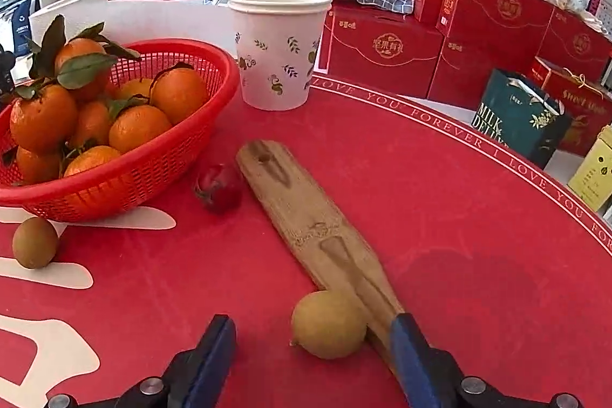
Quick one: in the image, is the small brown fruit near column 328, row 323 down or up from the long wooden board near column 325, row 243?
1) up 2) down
2
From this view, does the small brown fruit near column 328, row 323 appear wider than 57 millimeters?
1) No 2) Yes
1
